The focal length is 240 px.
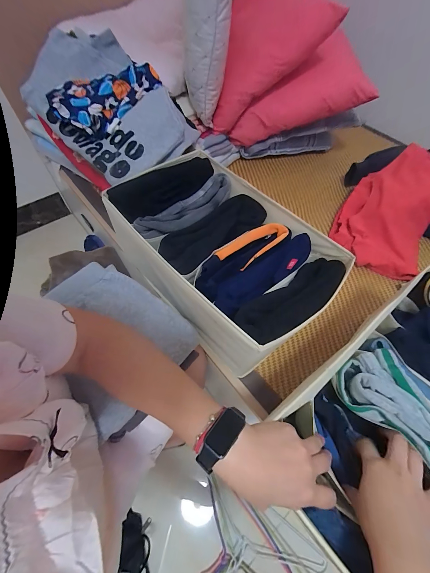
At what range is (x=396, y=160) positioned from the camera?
0.670 meters

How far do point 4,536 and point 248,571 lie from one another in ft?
2.237

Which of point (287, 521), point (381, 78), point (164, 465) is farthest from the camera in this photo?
point (381, 78)

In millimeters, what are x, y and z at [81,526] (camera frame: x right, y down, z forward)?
(-110, 198, 201)

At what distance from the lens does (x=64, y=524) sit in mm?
199

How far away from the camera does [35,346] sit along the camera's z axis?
0.234 m

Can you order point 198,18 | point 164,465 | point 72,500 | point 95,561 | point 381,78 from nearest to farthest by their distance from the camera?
1. point 95,561
2. point 72,500
3. point 198,18
4. point 164,465
5. point 381,78

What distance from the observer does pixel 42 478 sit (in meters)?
0.226

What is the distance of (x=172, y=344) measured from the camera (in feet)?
1.296

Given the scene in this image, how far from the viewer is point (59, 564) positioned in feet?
0.604

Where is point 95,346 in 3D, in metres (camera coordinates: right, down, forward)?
(-0.136, 0.069, 0.278)

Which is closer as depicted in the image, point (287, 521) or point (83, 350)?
point (83, 350)

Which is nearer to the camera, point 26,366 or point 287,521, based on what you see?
point 26,366

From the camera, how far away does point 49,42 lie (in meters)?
0.652

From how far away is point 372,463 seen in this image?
28.1 cm

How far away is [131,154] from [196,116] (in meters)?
0.292

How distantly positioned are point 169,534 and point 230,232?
2.172 meters

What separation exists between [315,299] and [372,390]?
136 millimetres

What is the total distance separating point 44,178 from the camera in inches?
44.10

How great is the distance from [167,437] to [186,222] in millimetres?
413

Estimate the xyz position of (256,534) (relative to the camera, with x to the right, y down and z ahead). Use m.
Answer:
(0.106, 0.640, 0.628)

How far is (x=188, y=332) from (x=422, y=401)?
0.333m

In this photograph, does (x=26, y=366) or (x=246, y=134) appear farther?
(x=246, y=134)
